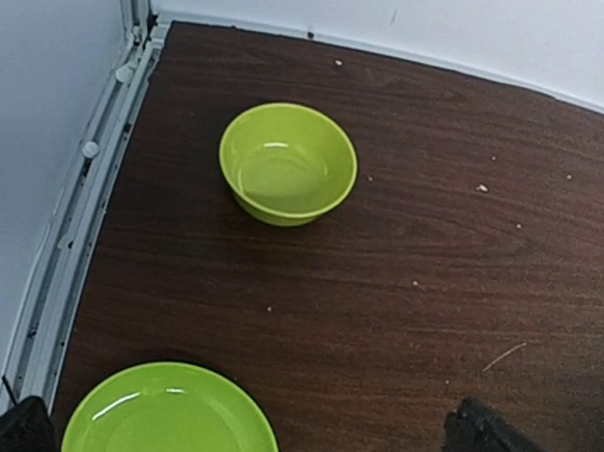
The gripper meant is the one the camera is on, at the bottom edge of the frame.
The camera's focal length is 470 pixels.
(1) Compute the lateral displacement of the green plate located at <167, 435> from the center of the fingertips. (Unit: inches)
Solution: Left 2.3 in
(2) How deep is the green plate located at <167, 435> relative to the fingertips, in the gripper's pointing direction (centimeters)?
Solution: Approximately 13.7 cm
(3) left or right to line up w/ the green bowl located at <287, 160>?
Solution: Right
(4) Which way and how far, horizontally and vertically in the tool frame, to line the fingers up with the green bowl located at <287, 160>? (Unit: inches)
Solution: Right 1.3 in and down 2.6 in
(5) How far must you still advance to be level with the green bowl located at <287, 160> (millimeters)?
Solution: Approximately 336 mm
